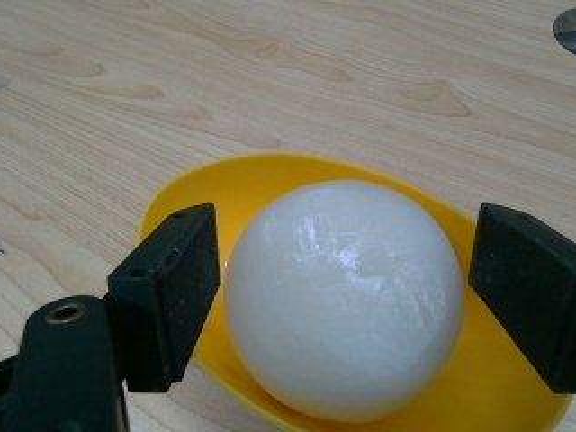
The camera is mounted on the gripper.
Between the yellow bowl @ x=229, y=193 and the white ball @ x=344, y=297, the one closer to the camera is the white ball.
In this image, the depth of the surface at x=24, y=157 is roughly 22.7 cm.
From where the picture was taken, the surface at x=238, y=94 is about 22.7 cm away.
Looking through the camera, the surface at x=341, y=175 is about 13.1 cm away.
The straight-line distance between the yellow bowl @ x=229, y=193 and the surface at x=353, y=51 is 14.5 cm.
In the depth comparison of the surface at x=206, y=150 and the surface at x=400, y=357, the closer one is the surface at x=400, y=357.
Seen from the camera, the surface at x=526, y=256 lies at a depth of 7.6 cm.
